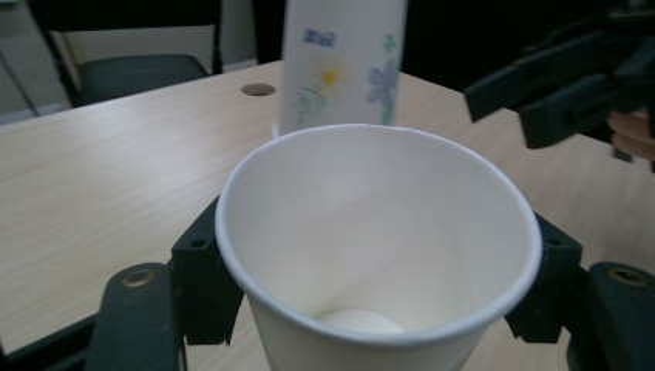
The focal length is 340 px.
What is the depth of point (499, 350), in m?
0.21
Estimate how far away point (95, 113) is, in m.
0.40
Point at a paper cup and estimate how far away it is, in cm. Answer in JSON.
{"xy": [379, 229], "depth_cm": 10.3}
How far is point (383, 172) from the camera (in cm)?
9.6
